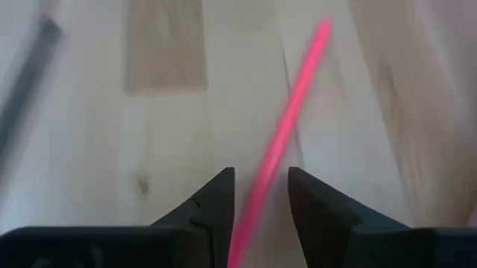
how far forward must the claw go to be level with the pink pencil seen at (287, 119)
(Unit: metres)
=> ~0.024 metres
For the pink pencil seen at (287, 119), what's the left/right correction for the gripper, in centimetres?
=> Right by 1.4 centimetres
